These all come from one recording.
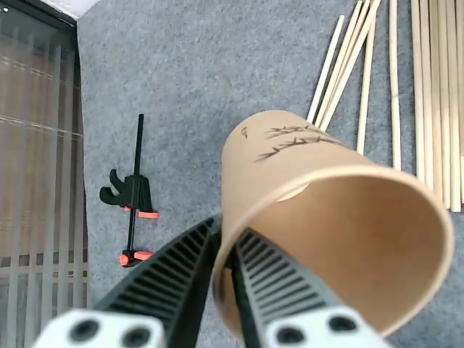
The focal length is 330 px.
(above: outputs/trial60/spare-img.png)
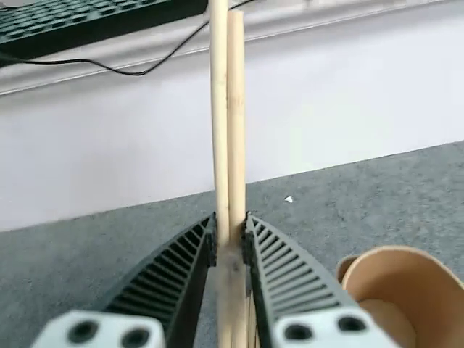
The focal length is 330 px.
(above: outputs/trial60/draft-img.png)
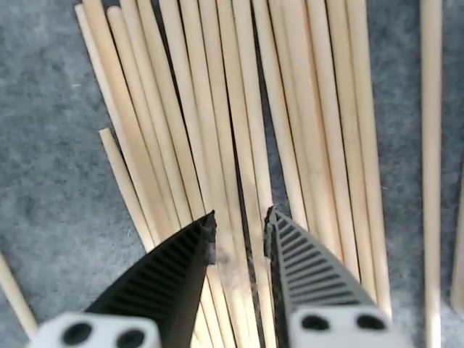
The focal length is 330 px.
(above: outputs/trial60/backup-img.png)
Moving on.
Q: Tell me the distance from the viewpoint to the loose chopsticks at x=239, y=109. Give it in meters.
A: 0.113 m
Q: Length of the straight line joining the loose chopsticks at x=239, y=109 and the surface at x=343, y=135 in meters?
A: 0.038 m
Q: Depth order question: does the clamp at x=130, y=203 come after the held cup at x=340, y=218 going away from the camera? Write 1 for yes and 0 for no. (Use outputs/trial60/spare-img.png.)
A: 1
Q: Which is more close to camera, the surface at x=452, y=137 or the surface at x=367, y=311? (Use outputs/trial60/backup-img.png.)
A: the surface at x=367, y=311
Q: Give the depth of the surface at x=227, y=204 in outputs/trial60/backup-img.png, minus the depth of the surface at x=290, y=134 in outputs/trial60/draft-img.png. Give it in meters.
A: -0.318 m
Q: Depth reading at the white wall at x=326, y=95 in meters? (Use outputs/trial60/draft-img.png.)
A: 0.408 m
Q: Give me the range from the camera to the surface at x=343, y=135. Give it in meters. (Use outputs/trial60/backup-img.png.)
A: 0.116 m
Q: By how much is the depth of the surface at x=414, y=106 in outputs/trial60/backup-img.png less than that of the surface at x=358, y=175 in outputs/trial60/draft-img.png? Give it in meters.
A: 0.373 m
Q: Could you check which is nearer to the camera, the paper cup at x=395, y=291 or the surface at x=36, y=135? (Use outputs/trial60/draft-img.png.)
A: the paper cup at x=395, y=291
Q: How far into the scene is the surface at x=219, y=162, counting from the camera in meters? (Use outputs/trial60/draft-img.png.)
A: 0.127 m
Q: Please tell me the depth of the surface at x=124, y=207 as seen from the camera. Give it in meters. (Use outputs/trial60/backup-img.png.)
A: 0.136 m
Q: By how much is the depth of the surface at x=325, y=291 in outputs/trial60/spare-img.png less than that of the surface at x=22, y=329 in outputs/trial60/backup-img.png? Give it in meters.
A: 0.082 m
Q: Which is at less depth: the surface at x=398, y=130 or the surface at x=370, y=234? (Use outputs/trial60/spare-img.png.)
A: the surface at x=370, y=234
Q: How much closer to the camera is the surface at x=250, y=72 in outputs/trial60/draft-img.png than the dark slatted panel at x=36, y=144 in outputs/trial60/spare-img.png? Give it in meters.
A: 0.107 m
